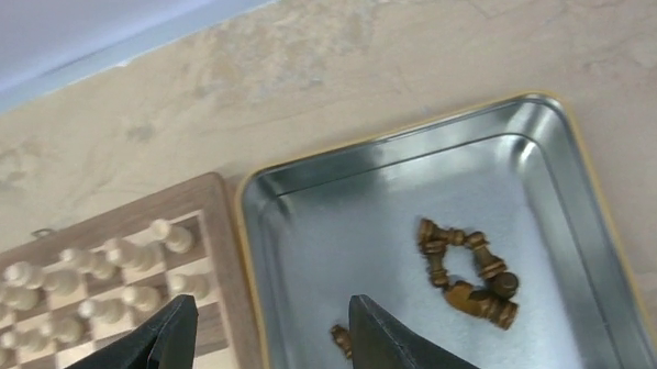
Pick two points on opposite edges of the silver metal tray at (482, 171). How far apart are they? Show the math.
Physical span ≈ 18.2 cm
Edge pixels: (263, 349), (607, 225)
Span in the image = √((607 - 263)² + (349 - 225)²) = 366 px
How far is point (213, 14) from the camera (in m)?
0.376
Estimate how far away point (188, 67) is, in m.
0.372
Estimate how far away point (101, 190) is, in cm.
37.0
